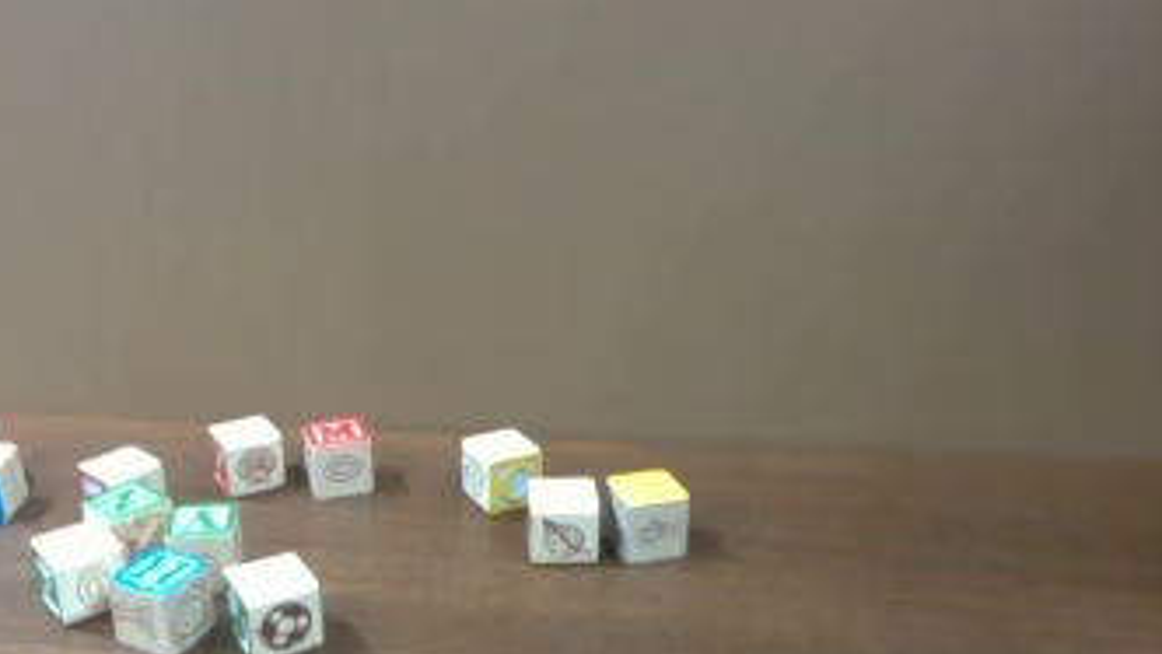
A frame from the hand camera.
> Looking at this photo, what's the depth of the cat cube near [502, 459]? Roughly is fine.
21 in
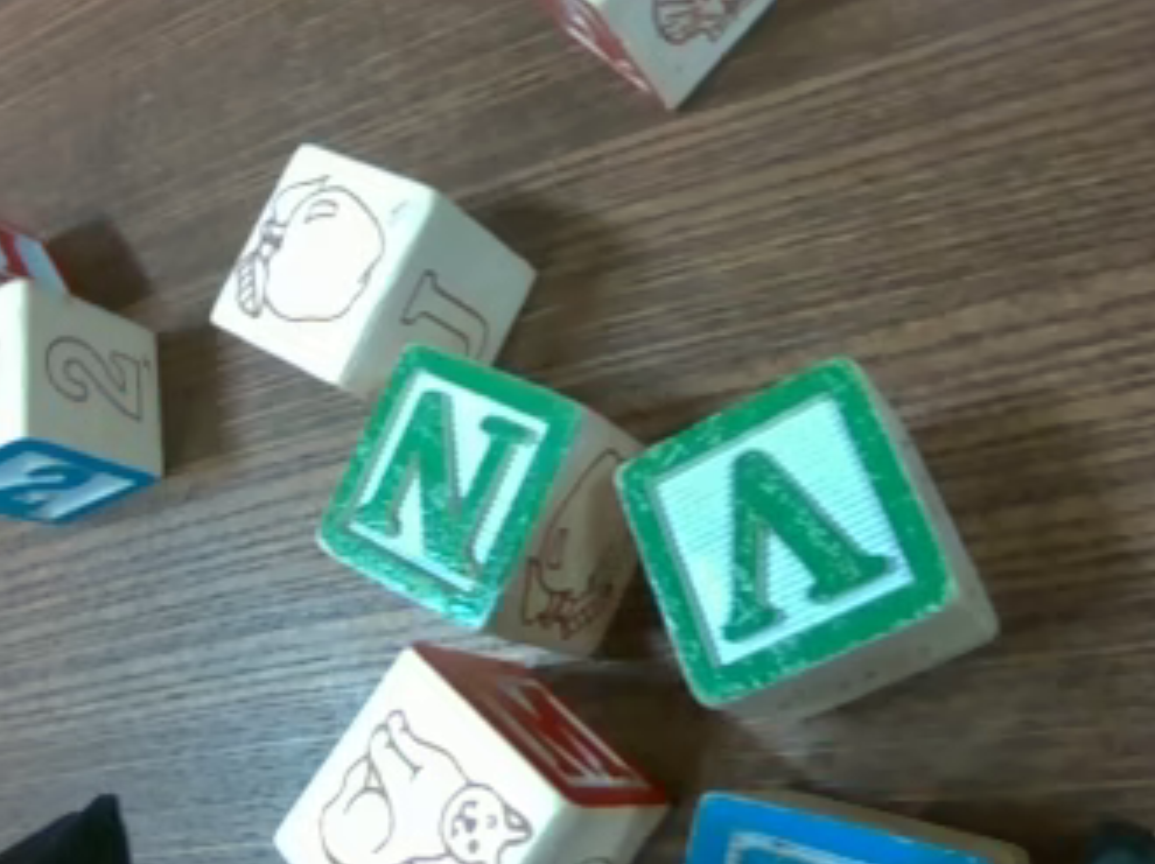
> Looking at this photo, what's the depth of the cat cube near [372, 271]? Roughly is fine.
6 in
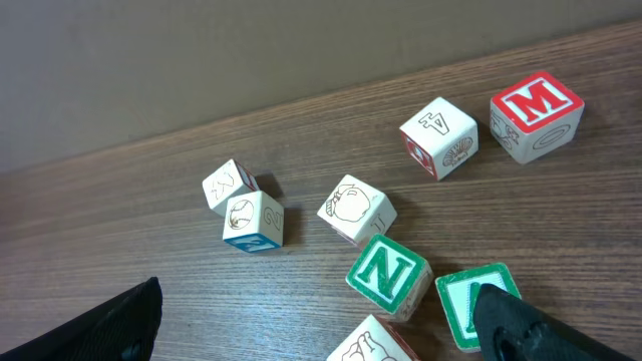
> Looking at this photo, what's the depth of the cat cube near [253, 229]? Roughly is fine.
8 in
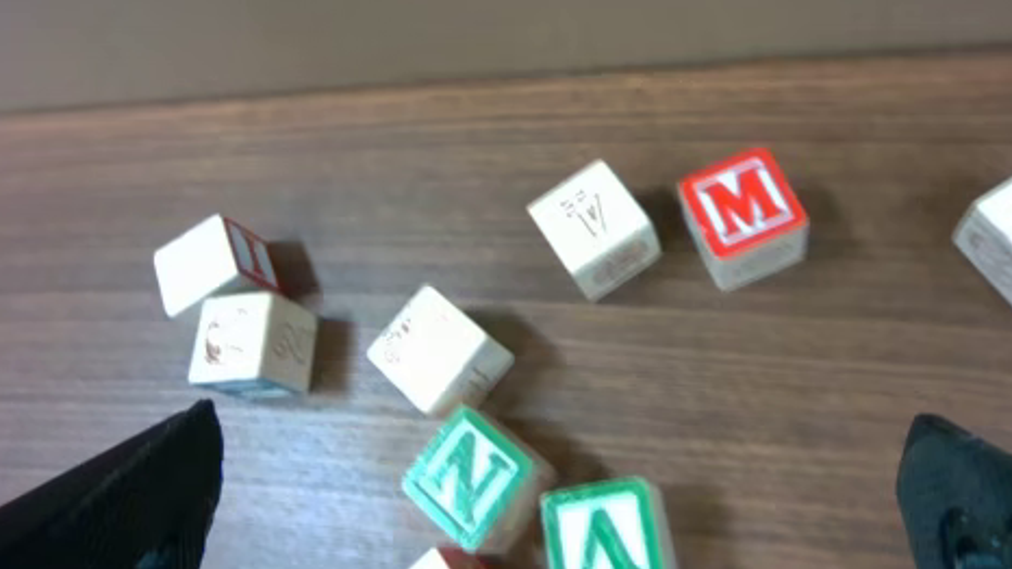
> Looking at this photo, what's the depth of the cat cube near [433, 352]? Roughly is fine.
9 in
